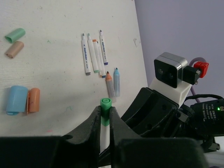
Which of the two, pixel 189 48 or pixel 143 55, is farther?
pixel 143 55

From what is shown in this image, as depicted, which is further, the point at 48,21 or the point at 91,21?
the point at 91,21

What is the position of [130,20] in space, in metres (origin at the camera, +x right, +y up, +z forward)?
(0.077, 0.315, 0.665)

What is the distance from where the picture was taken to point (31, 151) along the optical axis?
0.031m

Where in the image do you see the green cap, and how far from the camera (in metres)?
(105,102), 0.138 metres

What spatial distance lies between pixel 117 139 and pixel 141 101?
0.150 meters

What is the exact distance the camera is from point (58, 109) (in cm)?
28.2

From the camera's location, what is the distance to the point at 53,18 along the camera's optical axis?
0.293 m

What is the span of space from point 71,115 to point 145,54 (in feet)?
2.047

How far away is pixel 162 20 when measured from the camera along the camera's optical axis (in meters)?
0.733

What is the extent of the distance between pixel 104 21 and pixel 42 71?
30.3 centimetres

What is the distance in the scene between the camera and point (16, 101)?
0.203 m

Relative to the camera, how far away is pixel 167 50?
742 millimetres

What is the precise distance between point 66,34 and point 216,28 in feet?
2.204

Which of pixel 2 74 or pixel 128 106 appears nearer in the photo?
pixel 2 74

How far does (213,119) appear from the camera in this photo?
8.13 inches

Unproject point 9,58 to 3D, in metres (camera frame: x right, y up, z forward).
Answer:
(-0.168, 0.043, 0.217)

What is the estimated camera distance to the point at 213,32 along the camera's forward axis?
2.067 ft
